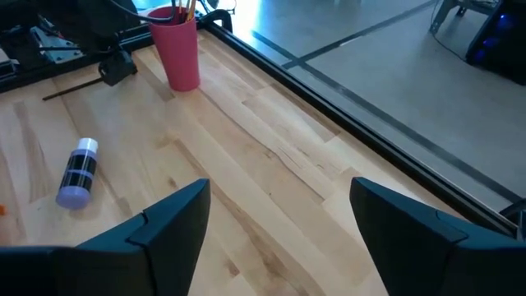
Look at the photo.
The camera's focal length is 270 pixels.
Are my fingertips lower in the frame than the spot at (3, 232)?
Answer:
No.
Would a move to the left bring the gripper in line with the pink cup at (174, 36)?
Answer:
Yes.
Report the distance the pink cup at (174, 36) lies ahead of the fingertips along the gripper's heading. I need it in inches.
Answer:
14.1 in.
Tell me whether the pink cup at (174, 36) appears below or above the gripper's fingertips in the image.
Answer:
Above.
